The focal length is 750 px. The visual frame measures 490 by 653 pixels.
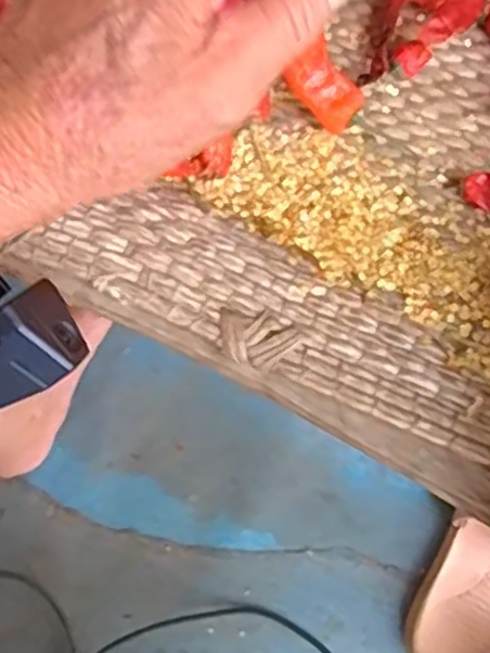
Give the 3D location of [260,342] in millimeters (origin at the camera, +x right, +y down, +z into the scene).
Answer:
(6, 6, 288)

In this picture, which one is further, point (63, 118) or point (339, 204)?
point (339, 204)

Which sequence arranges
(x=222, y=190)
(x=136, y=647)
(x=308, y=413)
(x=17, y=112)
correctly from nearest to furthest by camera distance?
1. (x=17, y=112)
2. (x=308, y=413)
3. (x=222, y=190)
4. (x=136, y=647)

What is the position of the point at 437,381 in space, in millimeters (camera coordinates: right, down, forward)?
(76, 22, 293)

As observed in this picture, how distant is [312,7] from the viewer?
204 mm

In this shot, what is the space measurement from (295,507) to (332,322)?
0.41 meters

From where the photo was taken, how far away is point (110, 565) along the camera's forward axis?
668mm

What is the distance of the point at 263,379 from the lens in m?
0.29

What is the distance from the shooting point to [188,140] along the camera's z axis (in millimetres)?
200

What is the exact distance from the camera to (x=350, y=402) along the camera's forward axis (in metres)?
0.28

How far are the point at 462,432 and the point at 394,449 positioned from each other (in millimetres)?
27

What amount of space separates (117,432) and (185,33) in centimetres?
54.8

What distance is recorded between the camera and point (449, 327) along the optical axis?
1.001ft

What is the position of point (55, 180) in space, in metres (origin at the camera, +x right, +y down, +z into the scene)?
(-0.048, -0.037, 0.194)

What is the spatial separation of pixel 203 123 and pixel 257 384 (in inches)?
4.77

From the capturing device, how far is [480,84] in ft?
1.14

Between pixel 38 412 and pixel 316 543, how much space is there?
0.27 m

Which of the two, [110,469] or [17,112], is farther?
[110,469]

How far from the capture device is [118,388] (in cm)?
70.2

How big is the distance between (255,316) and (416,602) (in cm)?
45.3

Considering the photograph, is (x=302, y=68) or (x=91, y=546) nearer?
(x=302, y=68)

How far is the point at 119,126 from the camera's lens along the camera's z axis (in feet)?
0.62

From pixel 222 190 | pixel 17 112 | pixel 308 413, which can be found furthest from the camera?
pixel 222 190
